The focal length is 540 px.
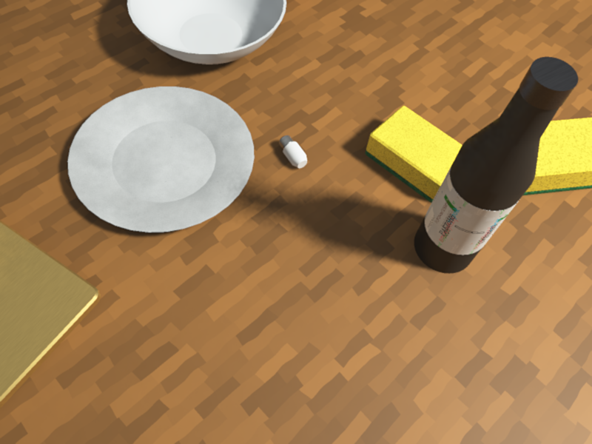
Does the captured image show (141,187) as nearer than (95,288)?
No

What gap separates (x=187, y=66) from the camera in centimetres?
64.1

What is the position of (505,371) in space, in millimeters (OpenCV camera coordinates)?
(185, 132, 477)

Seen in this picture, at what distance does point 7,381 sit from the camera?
0.433 m

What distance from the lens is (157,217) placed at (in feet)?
1.704

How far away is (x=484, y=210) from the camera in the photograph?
1.393ft

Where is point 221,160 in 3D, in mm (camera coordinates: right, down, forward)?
(-78, -64, 565)

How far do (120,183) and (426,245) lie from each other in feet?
1.012

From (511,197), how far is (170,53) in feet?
1.293

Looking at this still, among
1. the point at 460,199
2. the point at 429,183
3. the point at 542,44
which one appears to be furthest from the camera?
the point at 542,44

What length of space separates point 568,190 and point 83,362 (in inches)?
20.20

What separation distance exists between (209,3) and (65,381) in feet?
1.587

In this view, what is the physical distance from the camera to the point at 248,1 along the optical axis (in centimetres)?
68.0

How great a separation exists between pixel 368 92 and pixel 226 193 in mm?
223

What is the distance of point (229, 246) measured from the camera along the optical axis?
0.522m

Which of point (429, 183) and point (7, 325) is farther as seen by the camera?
point (429, 183)

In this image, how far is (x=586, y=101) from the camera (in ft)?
2.149

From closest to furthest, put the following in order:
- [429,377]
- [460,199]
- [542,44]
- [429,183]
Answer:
[460,199], [429,377], [429,183], [542,44]

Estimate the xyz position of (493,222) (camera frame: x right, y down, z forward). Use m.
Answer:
(0.162, 0.000, 0.441)

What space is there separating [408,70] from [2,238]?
1.587 ft

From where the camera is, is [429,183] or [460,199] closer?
[460,199]

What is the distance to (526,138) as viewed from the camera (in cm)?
37.0

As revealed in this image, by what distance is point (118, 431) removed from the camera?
1.413 feet
